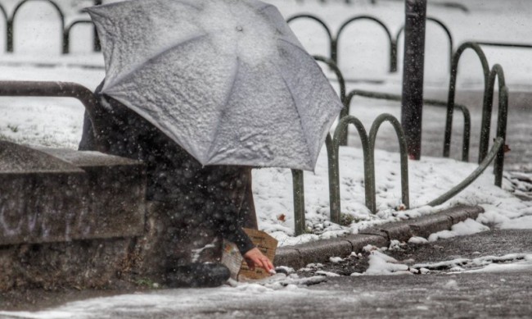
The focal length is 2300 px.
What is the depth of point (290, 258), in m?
13.852
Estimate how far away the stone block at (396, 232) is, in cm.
1585.2
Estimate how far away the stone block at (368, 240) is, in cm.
1509.4
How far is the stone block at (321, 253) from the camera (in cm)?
1439.1
